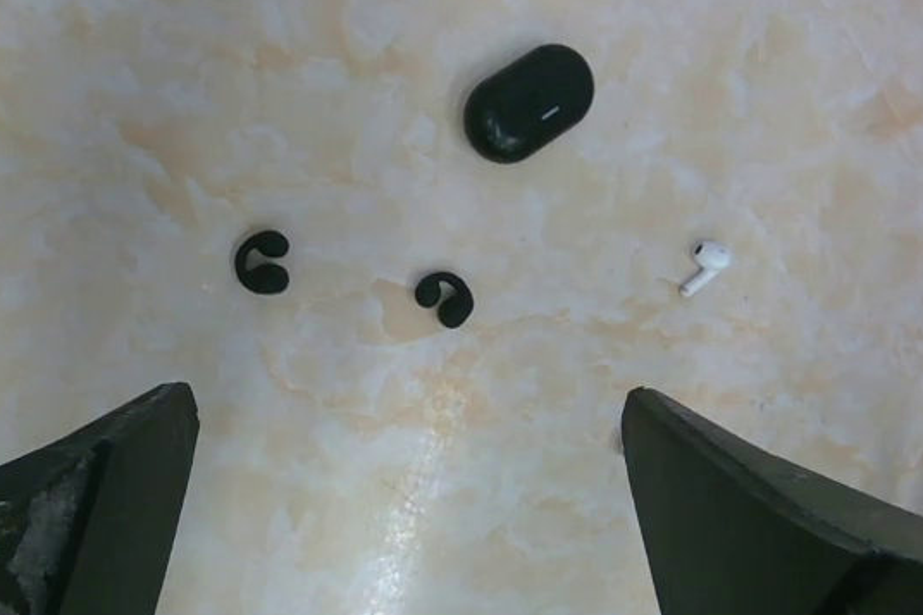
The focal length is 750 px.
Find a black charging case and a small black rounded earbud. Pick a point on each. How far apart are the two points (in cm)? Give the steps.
Black charging case: at (529, 102), depth ≈ 32.7 cm
Small black rounded earbud: at (266, 279), depth ≈ 30.9 cm
Gap in the image plane ≈ 13.7 cm
Depth gap = 32.7 − 30.9 = 1.8 cm
Total distance = √(gap in the image plane² + depth gap²) = √(13.7² + 1.8²) = 13.8 cm
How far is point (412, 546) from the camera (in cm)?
34.7
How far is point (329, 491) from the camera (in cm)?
33.3
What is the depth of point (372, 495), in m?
0.340
